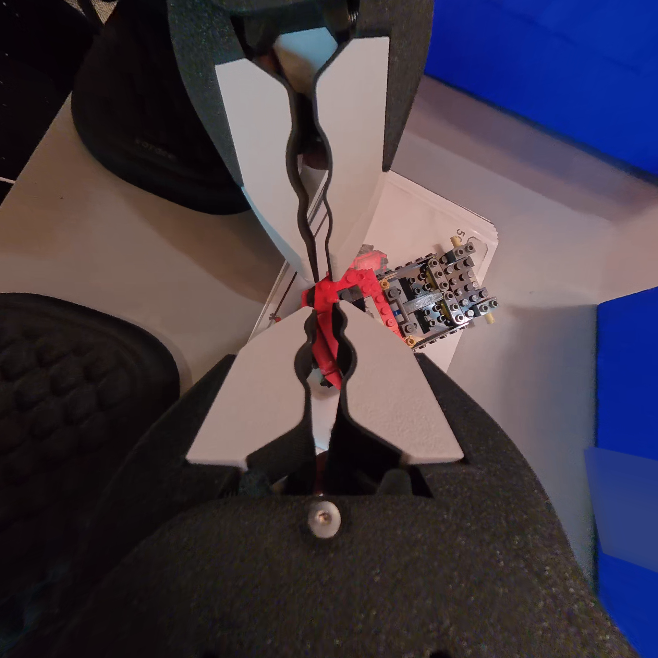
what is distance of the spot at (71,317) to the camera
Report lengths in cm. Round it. ~15 cm
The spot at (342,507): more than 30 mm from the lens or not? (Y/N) Y
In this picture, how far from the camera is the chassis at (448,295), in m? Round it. ~0.18 m
